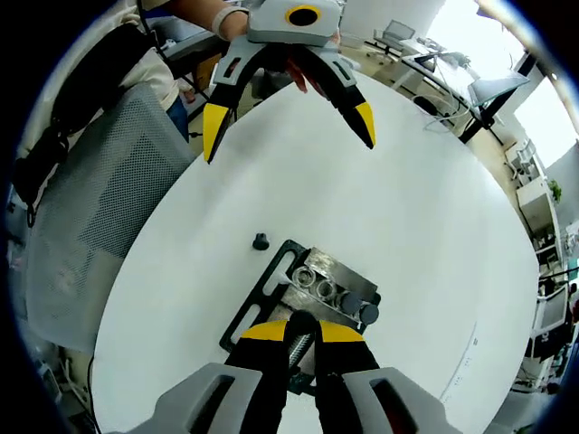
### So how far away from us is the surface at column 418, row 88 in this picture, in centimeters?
Approx. 180 cm.

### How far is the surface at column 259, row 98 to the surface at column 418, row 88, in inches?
Approx. 102 in.

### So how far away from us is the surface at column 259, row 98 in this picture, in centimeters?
Approx. 81 cm.

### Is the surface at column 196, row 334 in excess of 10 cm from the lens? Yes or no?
Yes.

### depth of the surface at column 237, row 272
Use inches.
Approx. 8 in.

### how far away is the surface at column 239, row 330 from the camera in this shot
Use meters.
Approx. 0.19 m.

